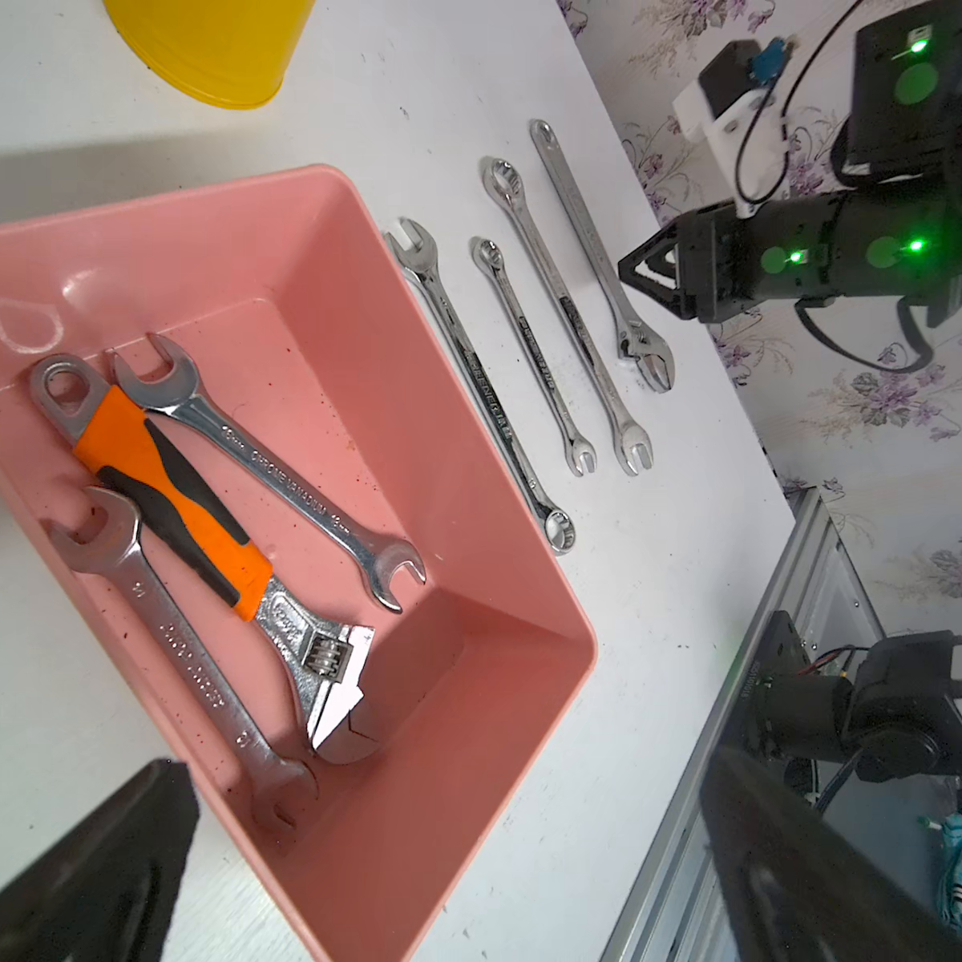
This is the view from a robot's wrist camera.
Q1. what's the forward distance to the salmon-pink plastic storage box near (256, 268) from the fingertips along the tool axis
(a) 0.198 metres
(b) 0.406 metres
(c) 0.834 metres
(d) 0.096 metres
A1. a

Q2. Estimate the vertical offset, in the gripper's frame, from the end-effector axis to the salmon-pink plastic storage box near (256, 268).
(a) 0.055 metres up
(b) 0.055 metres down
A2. a

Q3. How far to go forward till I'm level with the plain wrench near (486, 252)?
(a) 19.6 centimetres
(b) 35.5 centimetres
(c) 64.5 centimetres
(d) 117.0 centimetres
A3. b

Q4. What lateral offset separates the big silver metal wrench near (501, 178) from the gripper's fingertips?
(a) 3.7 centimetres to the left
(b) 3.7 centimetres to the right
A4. b

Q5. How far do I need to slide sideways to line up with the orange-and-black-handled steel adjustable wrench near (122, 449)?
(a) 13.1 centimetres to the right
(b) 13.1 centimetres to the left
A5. b

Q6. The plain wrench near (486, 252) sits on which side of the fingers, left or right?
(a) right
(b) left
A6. a

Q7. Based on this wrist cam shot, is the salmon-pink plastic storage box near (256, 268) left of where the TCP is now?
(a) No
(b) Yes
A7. b

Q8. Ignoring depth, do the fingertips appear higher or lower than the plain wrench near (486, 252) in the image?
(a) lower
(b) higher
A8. a

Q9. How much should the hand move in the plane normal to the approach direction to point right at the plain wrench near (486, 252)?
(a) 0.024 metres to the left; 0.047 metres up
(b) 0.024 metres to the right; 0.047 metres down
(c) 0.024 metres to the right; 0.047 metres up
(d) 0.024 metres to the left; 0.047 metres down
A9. c

